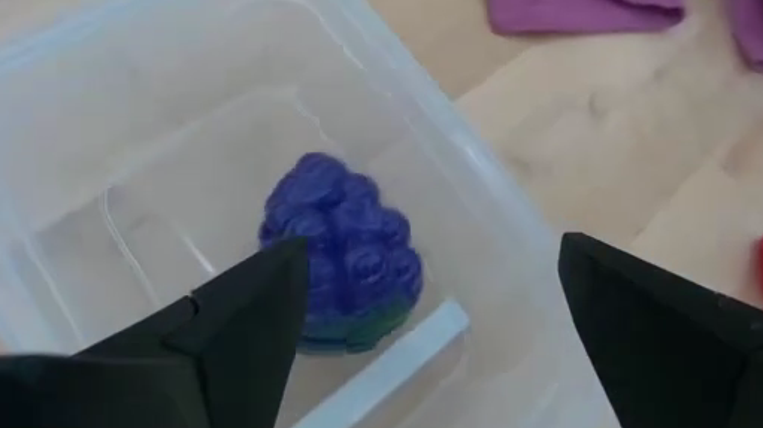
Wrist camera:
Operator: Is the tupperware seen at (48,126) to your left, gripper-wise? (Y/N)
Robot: Y
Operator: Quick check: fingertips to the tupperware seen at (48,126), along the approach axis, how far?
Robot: ~70 mm
